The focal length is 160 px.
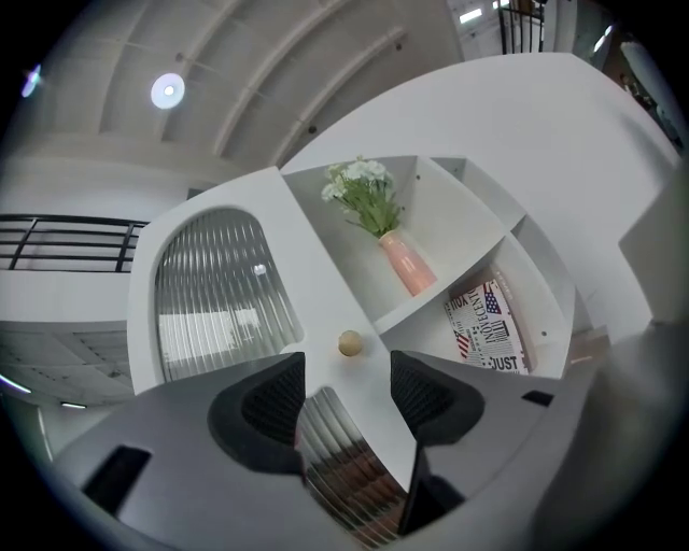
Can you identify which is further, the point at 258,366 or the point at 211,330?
the point at 211,330

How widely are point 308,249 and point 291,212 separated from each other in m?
0.066

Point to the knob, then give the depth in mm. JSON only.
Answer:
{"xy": [349, 343], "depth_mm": 121}

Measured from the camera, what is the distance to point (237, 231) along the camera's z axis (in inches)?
7.52

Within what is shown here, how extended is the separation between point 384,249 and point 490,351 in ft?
1.149

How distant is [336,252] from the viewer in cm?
46.5

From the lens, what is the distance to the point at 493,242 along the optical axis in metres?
0.254

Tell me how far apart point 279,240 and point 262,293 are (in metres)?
0.064

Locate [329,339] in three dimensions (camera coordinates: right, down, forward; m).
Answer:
(-0.015, 0.059, 0.137)

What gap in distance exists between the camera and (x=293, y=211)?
203mm

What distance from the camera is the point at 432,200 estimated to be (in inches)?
16.55

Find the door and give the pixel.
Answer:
[216,290]

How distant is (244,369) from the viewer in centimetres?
6.0

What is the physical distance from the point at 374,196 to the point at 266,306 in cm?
26.0

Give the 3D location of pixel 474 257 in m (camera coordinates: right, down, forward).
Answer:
(0.207, -0.025, 0.224)

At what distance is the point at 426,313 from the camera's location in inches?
16.83

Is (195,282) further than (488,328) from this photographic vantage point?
No

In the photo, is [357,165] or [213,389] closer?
[213,389]

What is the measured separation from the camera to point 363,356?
133 millimetres
